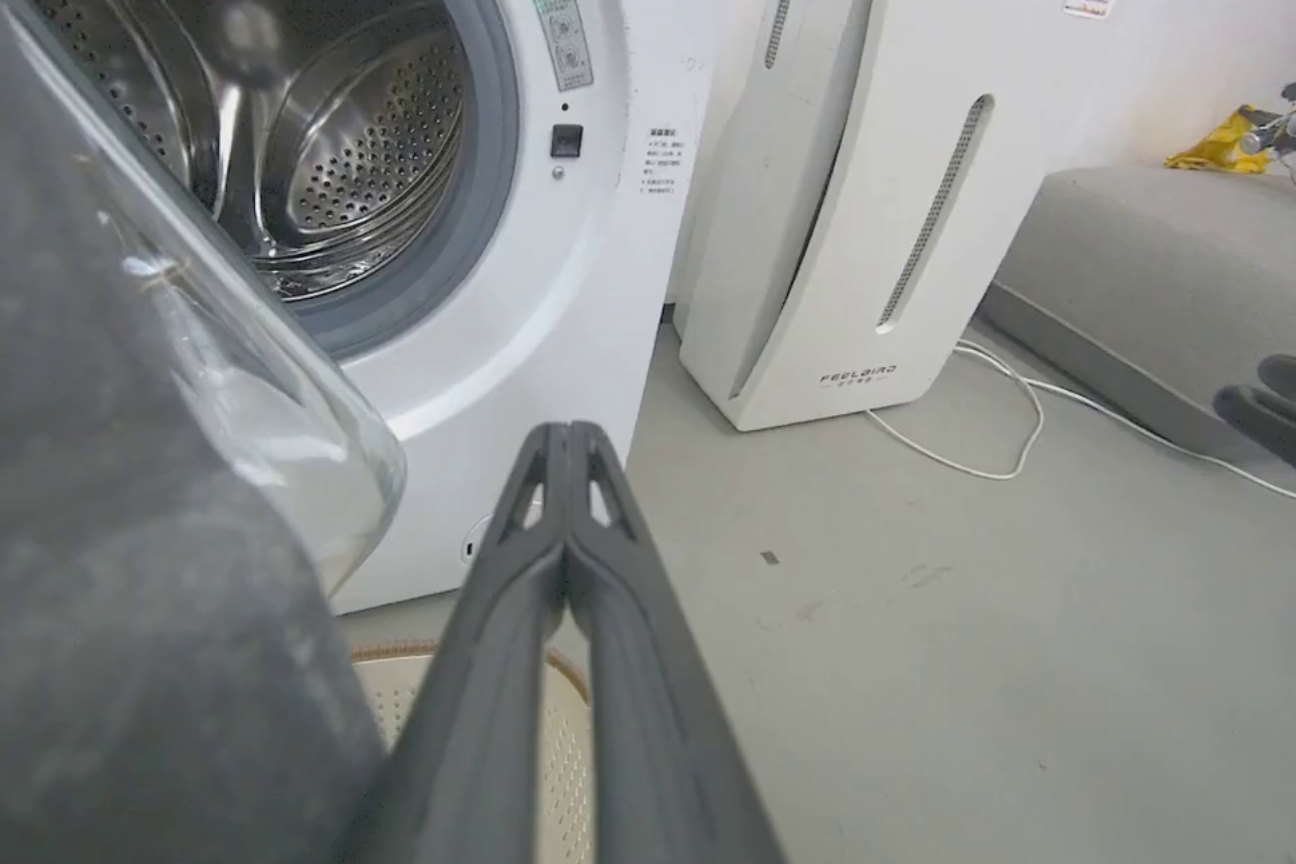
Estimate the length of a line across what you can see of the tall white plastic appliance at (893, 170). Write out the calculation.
Real span ≈ 39.8 cm
Opposite edges: (735, 112), (1021, 218)
Apparent span = sqrt((1021 - 735)^2 + (218 - 112)^2) = 305 px
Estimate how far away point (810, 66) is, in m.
0.747
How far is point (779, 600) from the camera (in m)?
0.759
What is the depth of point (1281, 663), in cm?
74.6
